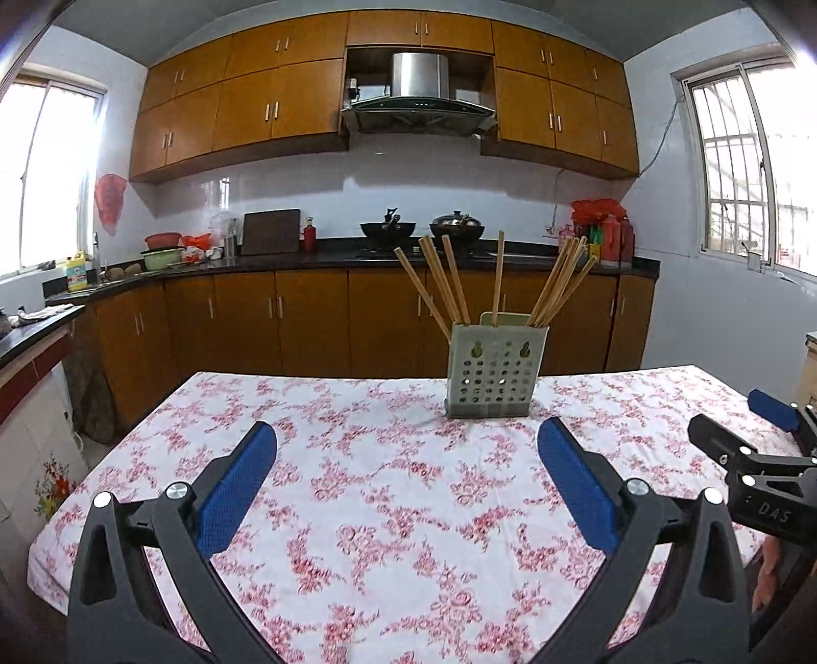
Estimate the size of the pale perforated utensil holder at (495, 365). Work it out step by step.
True size ≈ 15.2 cm
Edge pixels: (493, 417), (500, 314)
Size in pixels = √((500 − 493)² + (417 − 314)²) = 103 px
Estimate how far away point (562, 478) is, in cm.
8.9
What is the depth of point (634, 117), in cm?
141.5
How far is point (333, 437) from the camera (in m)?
0.386
